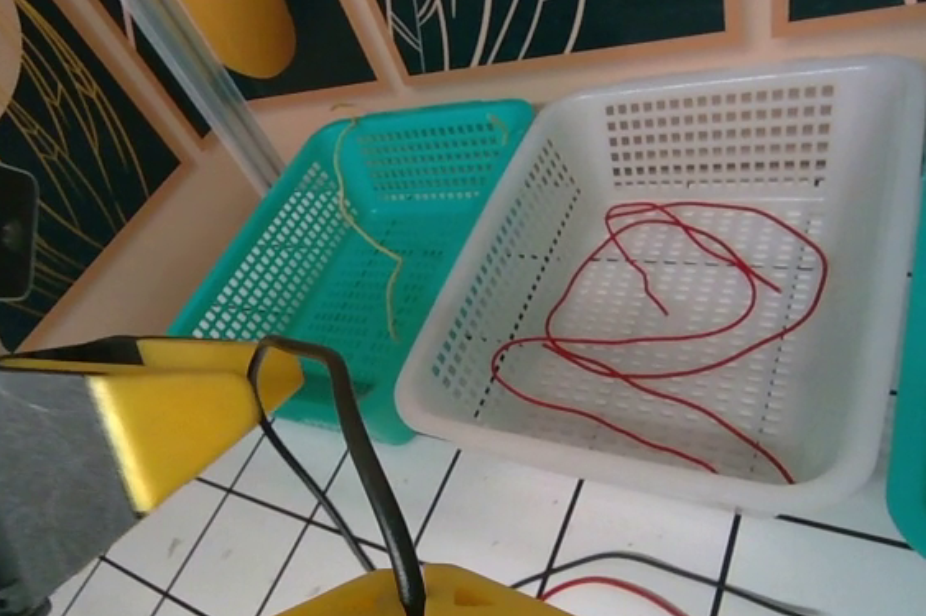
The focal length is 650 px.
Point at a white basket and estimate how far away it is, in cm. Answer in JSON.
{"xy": [814, 143], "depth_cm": 47.9}
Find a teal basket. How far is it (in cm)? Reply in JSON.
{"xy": [298, 276], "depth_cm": 68.8}
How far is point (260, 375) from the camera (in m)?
0.24
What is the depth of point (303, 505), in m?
0.54
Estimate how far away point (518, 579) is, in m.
0.43
